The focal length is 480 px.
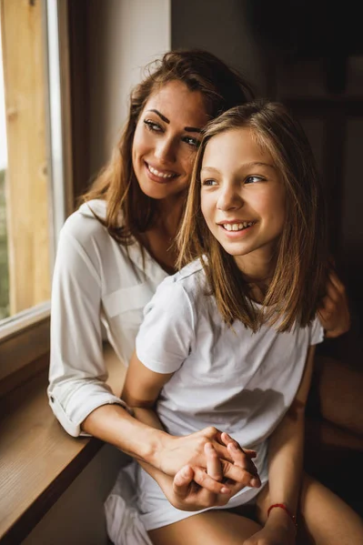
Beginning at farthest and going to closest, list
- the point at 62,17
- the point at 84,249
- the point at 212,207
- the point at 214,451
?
the point at 62,17 → the point at 84,249 → the point at 212,207 → the point at 214,451

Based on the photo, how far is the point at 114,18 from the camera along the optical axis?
1.45 metres

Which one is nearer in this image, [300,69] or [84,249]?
[84,249]

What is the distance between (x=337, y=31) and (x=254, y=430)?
1.15m

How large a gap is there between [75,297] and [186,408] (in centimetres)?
34

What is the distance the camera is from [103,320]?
119 cm

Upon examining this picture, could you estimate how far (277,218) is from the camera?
0.89m

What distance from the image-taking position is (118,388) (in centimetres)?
125

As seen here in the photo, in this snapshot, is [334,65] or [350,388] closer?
[350,388]

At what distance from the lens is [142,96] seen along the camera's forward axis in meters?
1.13

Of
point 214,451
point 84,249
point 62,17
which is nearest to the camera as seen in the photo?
point 214,451

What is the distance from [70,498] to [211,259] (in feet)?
1.96

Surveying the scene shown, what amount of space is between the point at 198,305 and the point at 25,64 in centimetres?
92

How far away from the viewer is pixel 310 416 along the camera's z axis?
1.25m

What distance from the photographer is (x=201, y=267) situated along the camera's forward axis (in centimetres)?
101

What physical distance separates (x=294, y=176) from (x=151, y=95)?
41 centimetres

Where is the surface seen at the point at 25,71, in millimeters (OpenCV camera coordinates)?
(-452, -581, 1395)

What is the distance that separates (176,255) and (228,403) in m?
0.41

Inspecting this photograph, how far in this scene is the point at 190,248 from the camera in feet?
3.46

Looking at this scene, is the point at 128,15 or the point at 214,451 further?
the point at 128,15

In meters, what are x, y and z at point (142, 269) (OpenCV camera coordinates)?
(-0.09, -0.01, 1.17)

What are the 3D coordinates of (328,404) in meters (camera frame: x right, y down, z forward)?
(0.37, 0.33, 1.21)

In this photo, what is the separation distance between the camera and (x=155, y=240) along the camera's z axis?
4.07ft
